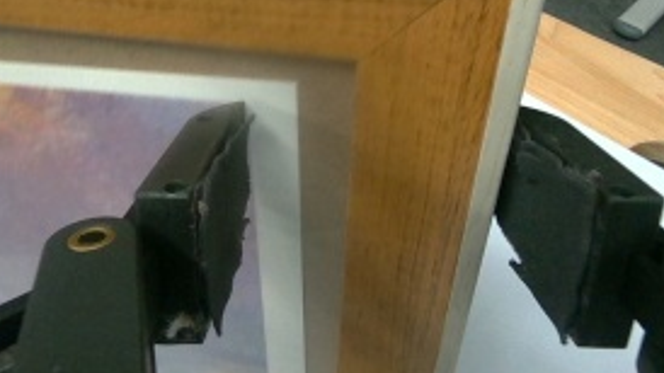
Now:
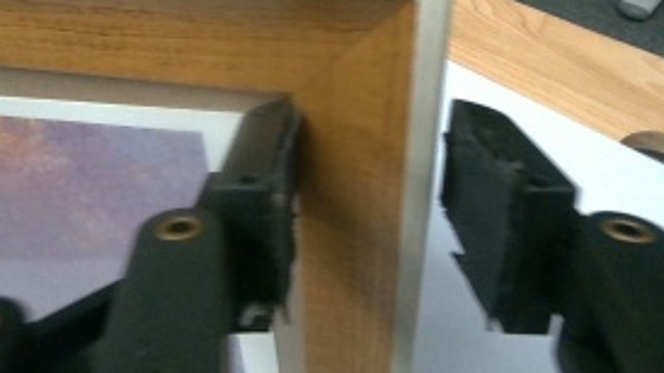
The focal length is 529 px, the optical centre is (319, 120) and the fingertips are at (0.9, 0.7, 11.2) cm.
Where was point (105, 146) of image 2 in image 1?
[134, 120]
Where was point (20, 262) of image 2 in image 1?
[24, 250]
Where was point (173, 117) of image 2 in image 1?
[218, 87]
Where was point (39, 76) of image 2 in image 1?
[65, 39]
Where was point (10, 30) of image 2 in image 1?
out of view
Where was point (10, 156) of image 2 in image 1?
[21, 131]
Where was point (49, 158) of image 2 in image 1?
[67, 133]
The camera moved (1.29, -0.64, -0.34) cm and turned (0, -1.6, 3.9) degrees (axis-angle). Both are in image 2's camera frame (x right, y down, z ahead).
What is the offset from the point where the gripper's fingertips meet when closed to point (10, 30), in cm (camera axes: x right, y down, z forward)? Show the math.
In image 1: out of view, so can't triangulate
Depth by eye: about 10.0 cm
Right of the camera = (x - centre x) * depth / focal length = (10 - 319) * 10.0 / 529 = -5.8 cm
Down from the camera = (y - centre y) * depth / focal length = (30 - 120) * 10.0 / 529 = -1.7 cm
From the fingertips = (right, down, depth) - fingertips = (-5.8, -1.7, 10.0) - (0.9, 0.7, 11.2) = (-6.7, -2.4, -1.2) cm
Between the fingers? no
